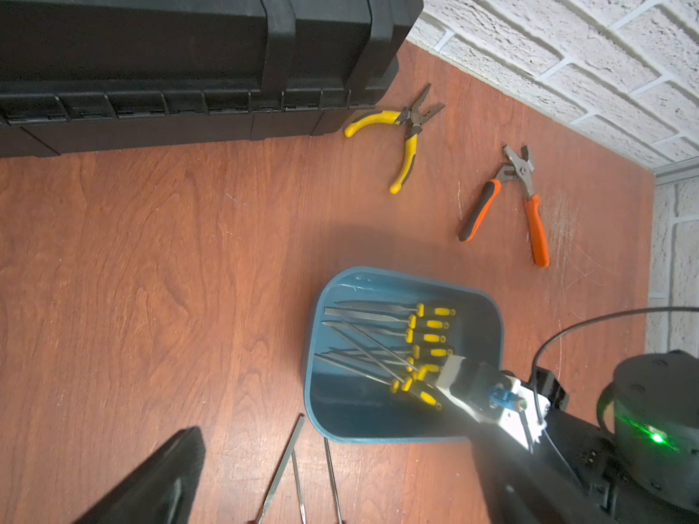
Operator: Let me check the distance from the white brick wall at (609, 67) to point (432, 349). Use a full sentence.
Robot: The direct distance between the white brick wall at (609, 67) and point (432, 349) works out to 477 millimetres.
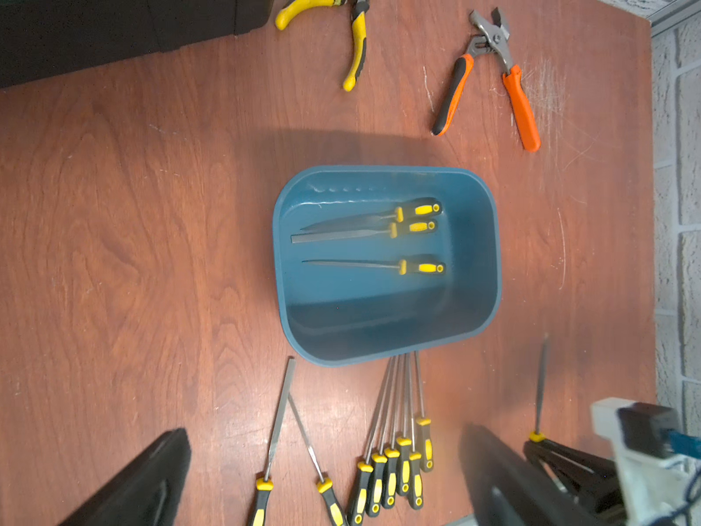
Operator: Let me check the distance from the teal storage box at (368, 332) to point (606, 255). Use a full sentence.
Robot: The direct distance between the teal storage box at (368, 332) and point (606, 255) works out to 462 millimetres.
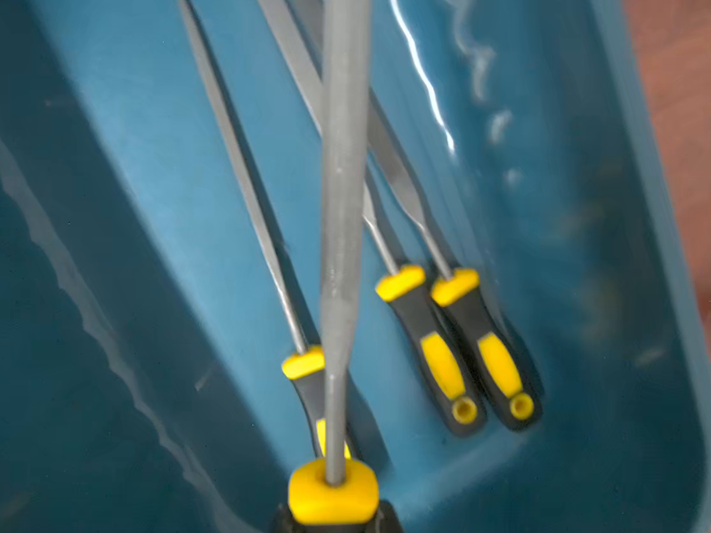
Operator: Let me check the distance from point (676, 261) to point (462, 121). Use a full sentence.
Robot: The direct distance between point (676, 261) and point (462, 121) works out to 72 millimetres.
